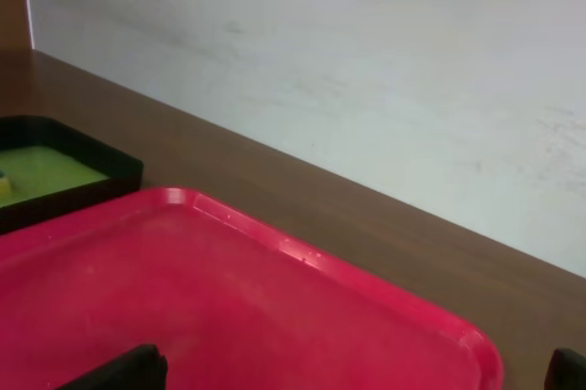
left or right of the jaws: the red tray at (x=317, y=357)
left

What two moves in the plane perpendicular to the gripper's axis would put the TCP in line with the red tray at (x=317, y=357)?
3.0 centimetres to the left / 16.2 centimetres down

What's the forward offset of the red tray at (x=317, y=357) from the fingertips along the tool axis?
17.3 centimetres

